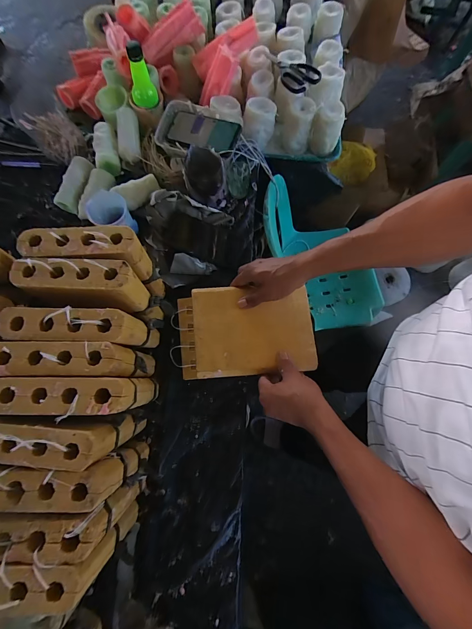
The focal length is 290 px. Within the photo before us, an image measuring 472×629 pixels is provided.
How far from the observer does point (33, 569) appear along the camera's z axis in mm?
312

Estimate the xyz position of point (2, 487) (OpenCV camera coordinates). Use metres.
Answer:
(-0.266, 0.197, 0.328)

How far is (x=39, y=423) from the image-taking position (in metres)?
0.345

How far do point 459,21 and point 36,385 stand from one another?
8.864 feet

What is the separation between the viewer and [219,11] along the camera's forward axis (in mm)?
719

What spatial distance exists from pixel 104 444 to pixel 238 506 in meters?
0.279

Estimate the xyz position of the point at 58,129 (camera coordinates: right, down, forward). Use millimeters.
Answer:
(-362, -378, 588)

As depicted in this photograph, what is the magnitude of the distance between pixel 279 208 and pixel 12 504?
2.644 feet

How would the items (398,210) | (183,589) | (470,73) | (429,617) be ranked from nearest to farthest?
(429,617) → (398,210) → (183,589) → (470,73)

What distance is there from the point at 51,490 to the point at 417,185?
161.4 cm

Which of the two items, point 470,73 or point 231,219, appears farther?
point 470,73

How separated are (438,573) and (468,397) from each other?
6.77 inches

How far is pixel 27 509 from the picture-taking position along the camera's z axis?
1.068ft

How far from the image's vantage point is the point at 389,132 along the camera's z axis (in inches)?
49.46

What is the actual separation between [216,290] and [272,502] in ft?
3.277

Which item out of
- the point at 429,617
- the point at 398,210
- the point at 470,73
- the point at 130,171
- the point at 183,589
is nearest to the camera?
the point at 429,617

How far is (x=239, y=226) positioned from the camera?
622 mm

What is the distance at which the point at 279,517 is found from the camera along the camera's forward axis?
1.099 m

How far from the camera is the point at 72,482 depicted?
0.332 metres

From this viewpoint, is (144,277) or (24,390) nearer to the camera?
(24,390)

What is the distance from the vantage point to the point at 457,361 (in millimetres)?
257

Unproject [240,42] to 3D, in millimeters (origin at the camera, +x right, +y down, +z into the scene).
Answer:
(10, -601, 636)

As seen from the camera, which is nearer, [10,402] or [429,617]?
[429,617]
